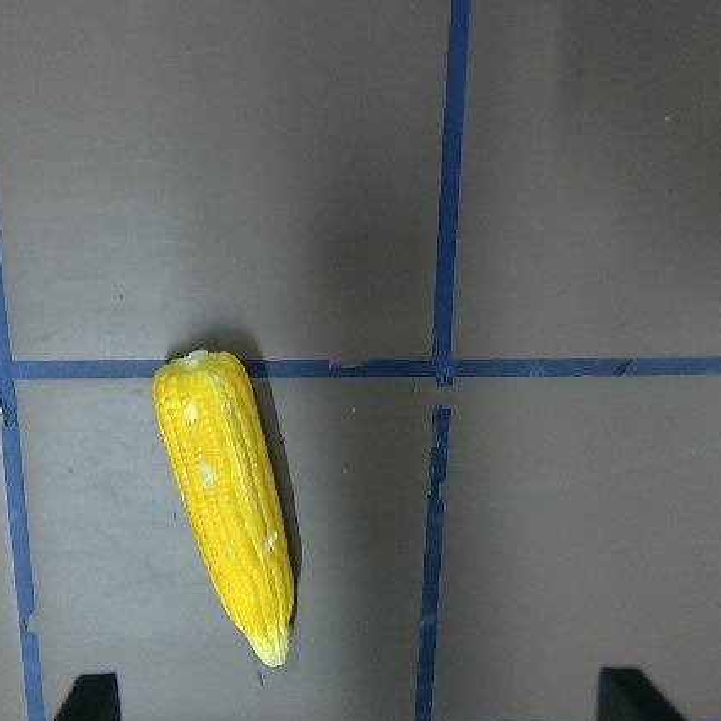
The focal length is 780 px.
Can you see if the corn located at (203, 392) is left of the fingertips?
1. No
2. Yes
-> 2.
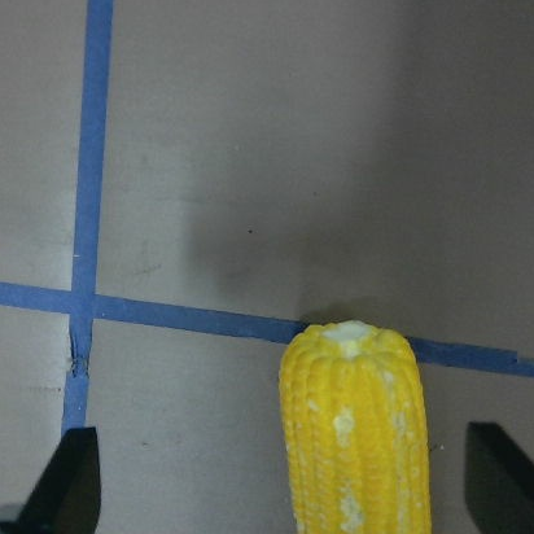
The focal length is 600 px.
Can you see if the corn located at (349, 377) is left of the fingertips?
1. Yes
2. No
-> 2.
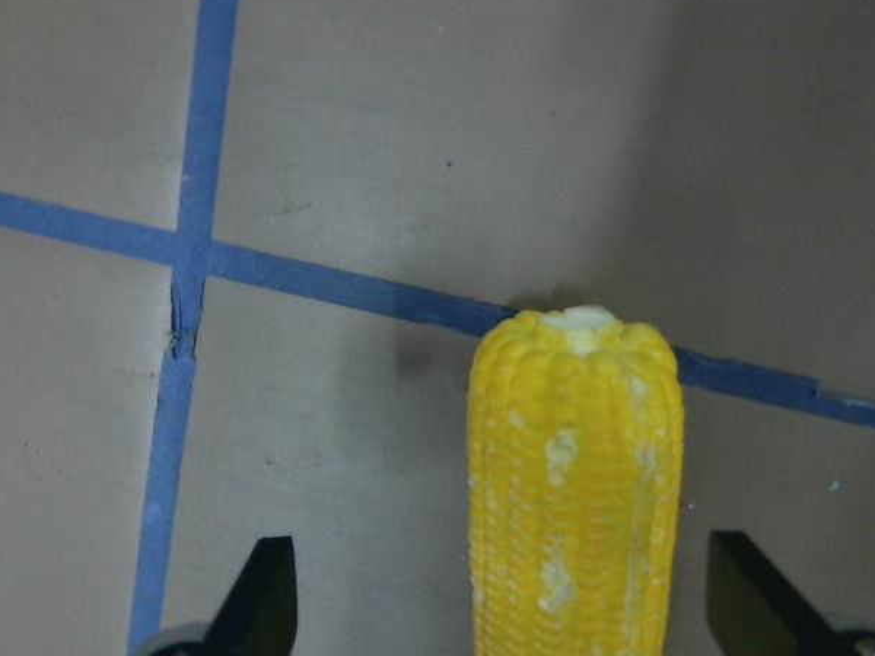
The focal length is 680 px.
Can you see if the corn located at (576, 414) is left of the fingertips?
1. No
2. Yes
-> 1.
